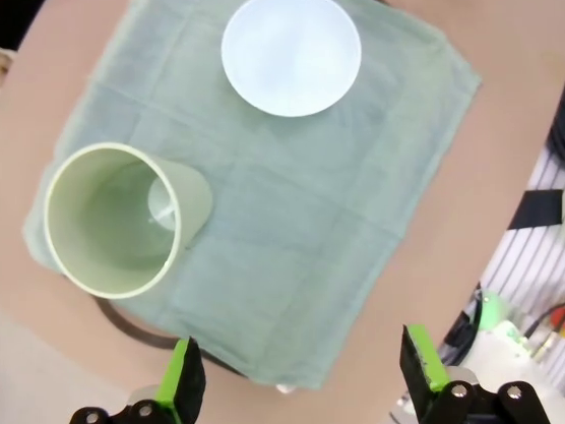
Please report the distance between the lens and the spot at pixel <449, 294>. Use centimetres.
Estimated at 37.0 centimetres.
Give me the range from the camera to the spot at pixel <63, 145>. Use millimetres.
Depth: 334 millimetres.
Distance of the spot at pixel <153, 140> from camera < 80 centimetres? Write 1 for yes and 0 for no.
1
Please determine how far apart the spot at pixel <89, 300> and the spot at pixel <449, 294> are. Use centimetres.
My estimate is 39.4 centimetres.
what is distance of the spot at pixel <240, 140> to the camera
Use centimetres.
Its depth is about 34.1 centimetres.
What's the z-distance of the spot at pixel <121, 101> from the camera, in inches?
Around 12.8 inches.
